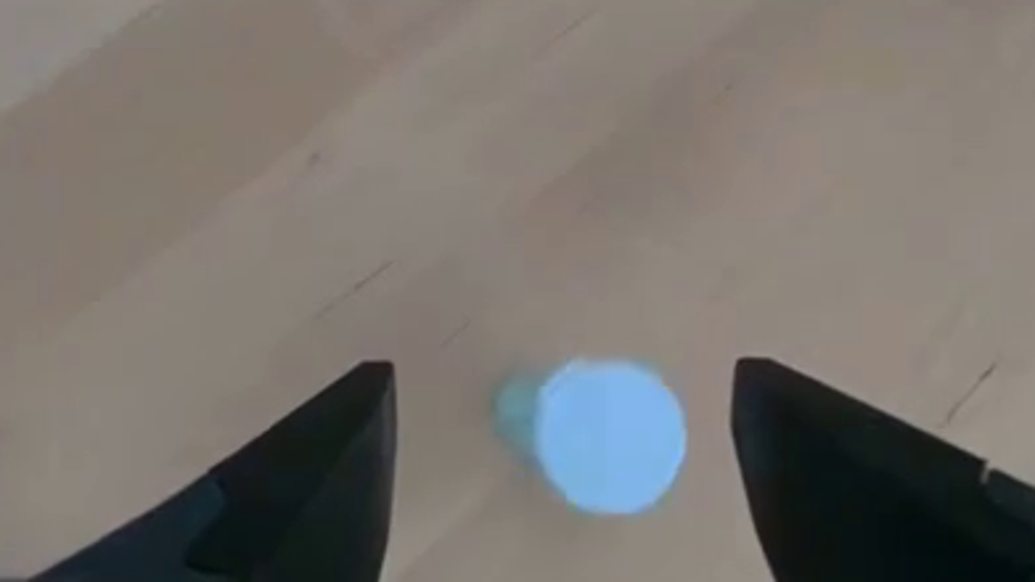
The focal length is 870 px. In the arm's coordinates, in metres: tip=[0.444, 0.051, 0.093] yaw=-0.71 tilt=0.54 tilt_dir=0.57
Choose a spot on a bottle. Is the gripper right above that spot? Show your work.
Bottle: pixel (602, 437)
Spot straight below the gripper: (450, 406)
Error right in the picture ≈ 0.019 m
Error up in the picture ≈ -0.005 m
Picture right, in the arm's axes = (cos(yaw), sin(yaw)) = (cos(-0.71), sin(-0.71)) = (0.758, -0.652)
Picture up, in the arm's axes = (-sin(yaw), cos(yaw)) = (0.652, 0.758)
Move = error right · picture right + error up · picture up = 0.019 · (0.758, -0.652) + (-0.005) · (0.652, 0.758) = (0.011, -0.016) m
Target = tip + move = (0.444, 0.051) + (0.011, -0.016) = (0.455, 0.035) m
Distance to move = √(0.011² + (-0.016)²) = 0.019 m
Lined up (within 0.02 m)? 0.019 < 0.02, so yes
